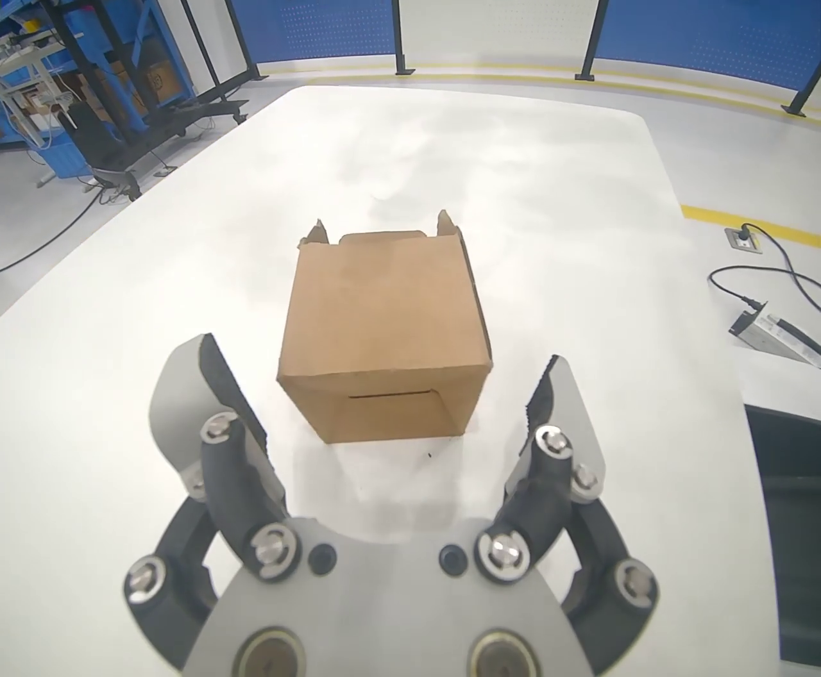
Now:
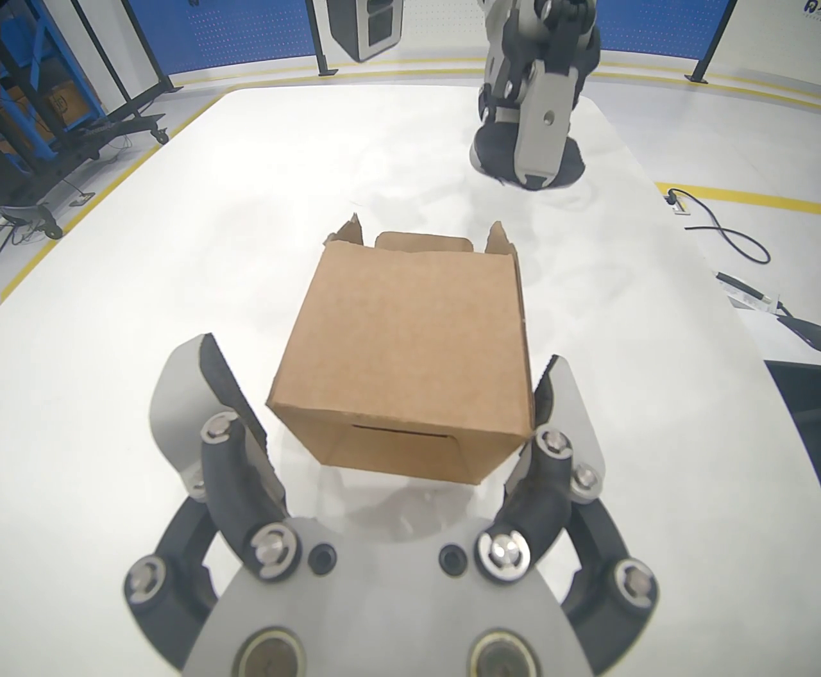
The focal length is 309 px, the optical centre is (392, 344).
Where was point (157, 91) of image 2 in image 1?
[244, 78]
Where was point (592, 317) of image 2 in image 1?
[563, 326]
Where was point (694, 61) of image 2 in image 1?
[793, 92]
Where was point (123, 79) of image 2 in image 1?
[215, 64]
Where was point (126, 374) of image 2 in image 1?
[158, 315]
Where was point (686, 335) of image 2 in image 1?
[657, 358]
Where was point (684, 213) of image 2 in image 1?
[756, 251]
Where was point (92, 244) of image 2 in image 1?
[155, 211]
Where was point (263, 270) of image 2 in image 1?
[282, 248]
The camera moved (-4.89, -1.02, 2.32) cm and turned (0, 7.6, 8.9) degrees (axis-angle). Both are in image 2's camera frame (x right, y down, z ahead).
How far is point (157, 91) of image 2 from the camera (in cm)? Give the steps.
Same point in image 1: (244, 78)
Lens distortion: too large to triangulate
Estimated depth ≈ 259.0 cm
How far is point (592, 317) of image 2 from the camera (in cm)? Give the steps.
Same point in image 1: (563, 326)
Lens distortion: small
Without the rotation = (563, 326) rotated by (0, -7.6, -8.9) degrees = (509, 305)
Disparity in x = 509 − 592 = -83 px
Pixels from centre = 509 − 392 = 117 px
Depth = (focal length × move right − pixels from centre × move ahead) ÷ disparity = (309 × (-4.89) − 117 × 2.32) ÷ (-83) = (-1511.01 − 271.44) ÷ (-83) = -1782.45 ÷ (-83) = 21.5 cm
